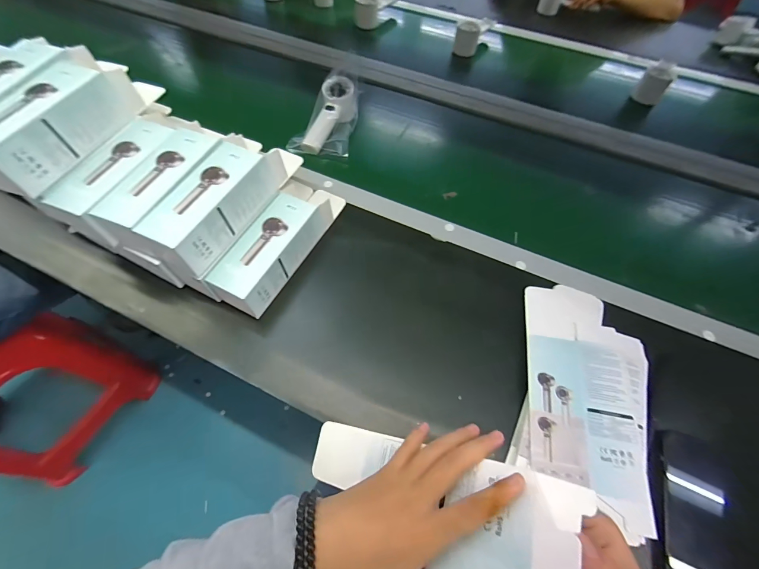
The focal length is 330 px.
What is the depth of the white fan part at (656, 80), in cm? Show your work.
Endpoints: (669, 62), (639, 103)
Physical span ≈ 11.2 cm
Span in the image = √((669 - 639)² + (103 - 62)²) = 51 px
Distance from the camera = focal length · physical span / span in the image = 330 · 11.2 / 51 = 72.5 cm
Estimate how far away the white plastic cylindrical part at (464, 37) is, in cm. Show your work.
Endpoints: (470, 20), (463, 58)
Physical span ≈ 9.3 cm
Span in the image = √((470 - 463)² + (58 - 20)²) = 39 px
Distance from the camera = focal length · physical span / span in the image = 330 · 9.3 / 39 = 78.7 cm
